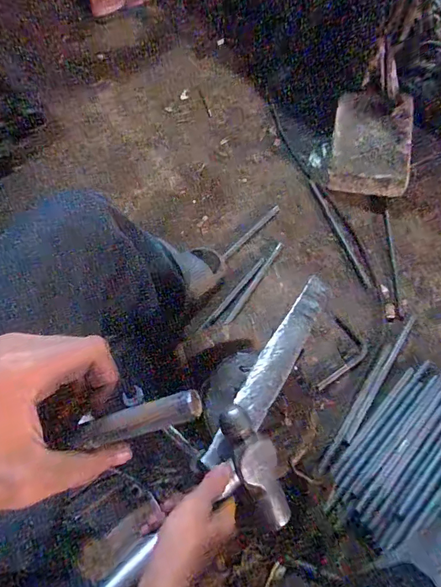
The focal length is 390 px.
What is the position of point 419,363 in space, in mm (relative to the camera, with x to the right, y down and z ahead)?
(445, 156, 867)

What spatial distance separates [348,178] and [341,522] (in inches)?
31.97

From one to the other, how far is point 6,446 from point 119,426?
5.5 cm

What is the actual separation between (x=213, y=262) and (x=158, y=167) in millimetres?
386

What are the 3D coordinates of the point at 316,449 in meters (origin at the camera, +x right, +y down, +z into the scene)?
(0.197, 0.322, 0.798)

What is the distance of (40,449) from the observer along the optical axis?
203 mm

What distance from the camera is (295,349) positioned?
52.9cm

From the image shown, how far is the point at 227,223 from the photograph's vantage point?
3.486ft

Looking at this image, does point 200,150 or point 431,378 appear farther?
point 200,150

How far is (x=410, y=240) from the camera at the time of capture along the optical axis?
1.059m

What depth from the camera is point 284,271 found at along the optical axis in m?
0.988

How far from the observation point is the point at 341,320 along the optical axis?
0.929m

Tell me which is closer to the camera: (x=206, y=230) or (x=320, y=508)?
(x=320, y=508)

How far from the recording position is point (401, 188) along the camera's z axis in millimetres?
1006

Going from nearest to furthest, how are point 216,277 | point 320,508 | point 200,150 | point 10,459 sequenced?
1. point 10,459
2. point 320,508
3. point 216,277
4. point 200,150

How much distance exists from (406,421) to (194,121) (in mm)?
995

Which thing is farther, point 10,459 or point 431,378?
point 431,378

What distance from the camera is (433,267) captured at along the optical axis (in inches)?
40.91

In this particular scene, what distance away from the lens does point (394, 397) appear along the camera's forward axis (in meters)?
0.836

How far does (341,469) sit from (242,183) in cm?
75.9

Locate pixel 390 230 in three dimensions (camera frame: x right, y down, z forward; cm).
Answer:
(44.8, -16.6, 102.4)

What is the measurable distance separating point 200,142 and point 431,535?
1.101 m

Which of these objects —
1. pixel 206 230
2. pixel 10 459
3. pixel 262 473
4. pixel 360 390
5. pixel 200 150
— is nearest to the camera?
pixel 10 459
